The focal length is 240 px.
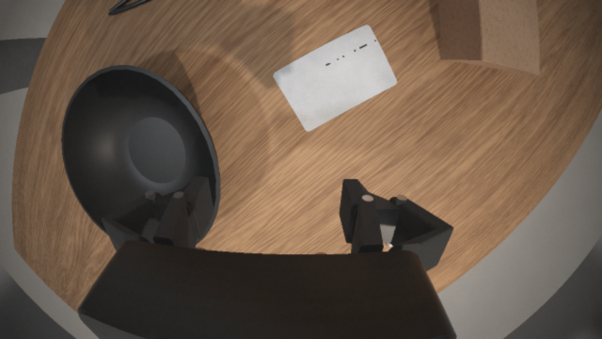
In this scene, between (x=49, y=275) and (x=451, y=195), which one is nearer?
(x=451, y=195)

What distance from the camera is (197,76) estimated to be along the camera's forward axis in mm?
171

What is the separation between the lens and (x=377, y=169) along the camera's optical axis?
0.684ft

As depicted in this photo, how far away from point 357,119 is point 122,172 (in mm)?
222

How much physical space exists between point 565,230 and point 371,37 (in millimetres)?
2834

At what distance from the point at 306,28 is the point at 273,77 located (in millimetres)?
46

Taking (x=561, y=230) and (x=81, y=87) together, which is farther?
(x=561, y=230)

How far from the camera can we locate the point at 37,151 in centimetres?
18.0

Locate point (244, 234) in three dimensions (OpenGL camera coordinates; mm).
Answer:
(-56, -64, -230)

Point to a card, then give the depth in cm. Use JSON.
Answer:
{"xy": [336, 77], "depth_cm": 17.6}

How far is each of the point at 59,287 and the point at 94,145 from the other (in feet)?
1.482

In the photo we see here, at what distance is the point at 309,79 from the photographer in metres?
0.176

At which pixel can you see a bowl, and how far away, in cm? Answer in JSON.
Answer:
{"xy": [134, 141], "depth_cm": 18.4}

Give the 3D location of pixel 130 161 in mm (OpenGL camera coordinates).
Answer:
(-162, 8, -190)

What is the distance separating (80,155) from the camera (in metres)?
0.152

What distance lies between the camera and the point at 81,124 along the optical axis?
0.142 metres

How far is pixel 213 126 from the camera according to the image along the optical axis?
188 millimetres

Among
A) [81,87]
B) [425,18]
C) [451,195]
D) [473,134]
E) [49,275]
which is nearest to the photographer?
[81,87]

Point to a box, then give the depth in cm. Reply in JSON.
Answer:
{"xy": [491, 34], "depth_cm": 11.3}

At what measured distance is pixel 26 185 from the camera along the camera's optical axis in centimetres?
19.7
